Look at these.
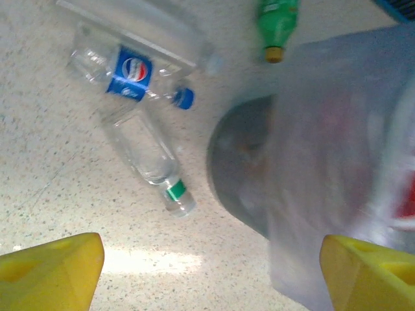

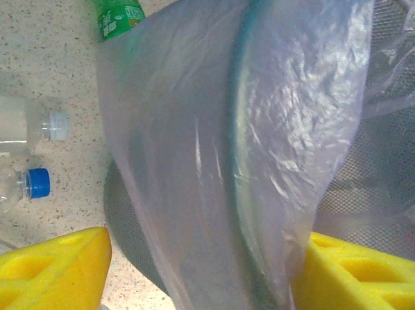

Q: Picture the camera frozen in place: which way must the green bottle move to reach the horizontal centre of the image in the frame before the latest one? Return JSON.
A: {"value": "left"}
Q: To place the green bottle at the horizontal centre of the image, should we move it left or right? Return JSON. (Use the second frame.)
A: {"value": "right"}
